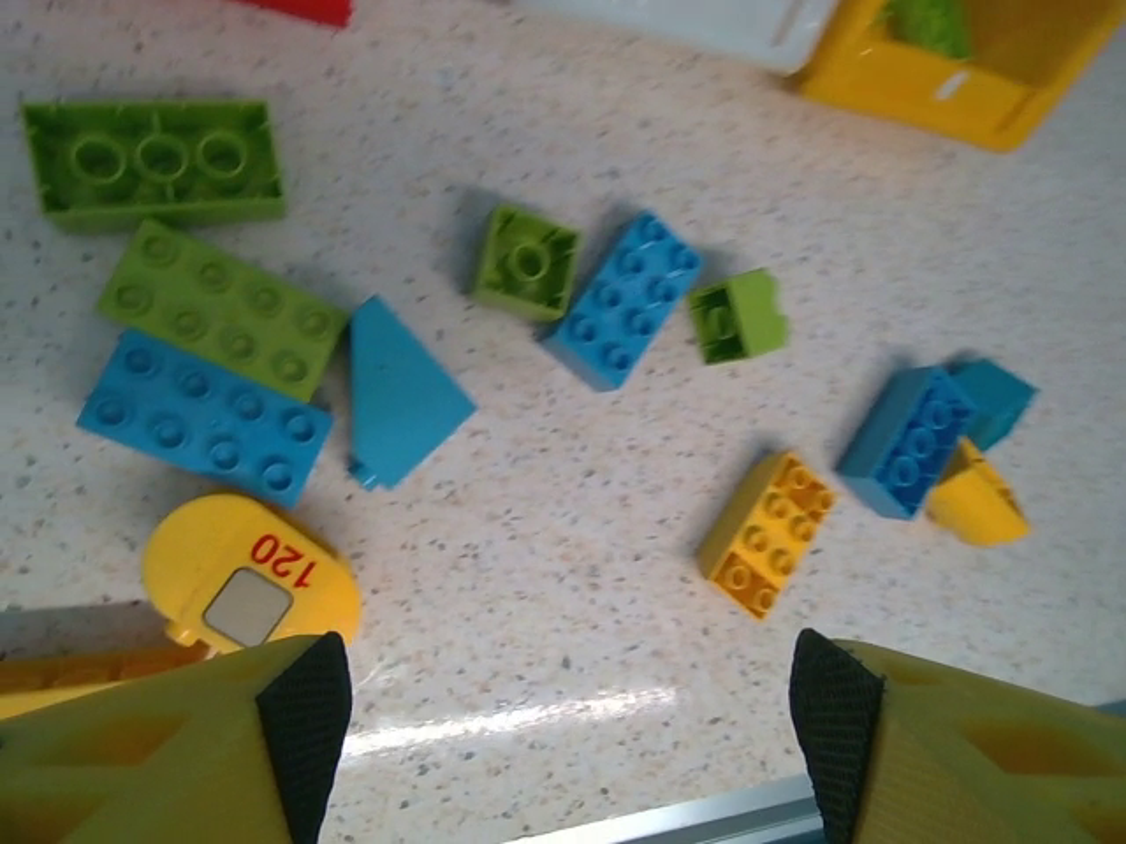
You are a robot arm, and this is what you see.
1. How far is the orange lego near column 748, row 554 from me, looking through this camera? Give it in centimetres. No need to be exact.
27
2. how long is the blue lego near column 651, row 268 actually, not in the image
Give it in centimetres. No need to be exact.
7
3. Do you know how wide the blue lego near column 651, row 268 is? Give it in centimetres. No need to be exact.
3
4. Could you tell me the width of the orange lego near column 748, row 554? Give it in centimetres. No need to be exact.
4
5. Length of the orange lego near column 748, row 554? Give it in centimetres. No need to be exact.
6
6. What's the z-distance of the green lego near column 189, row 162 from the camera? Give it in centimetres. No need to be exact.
20
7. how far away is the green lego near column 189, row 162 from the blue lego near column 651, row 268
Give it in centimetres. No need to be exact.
16
